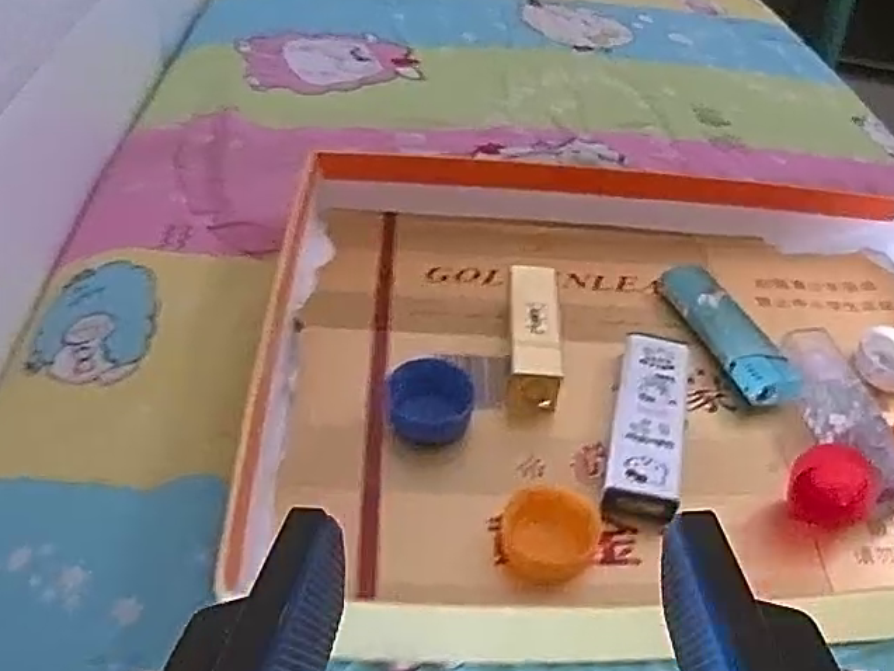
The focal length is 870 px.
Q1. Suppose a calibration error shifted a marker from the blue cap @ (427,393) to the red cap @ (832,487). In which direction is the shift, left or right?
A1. Right

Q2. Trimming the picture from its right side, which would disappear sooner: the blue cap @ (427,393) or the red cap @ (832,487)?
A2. The red cap

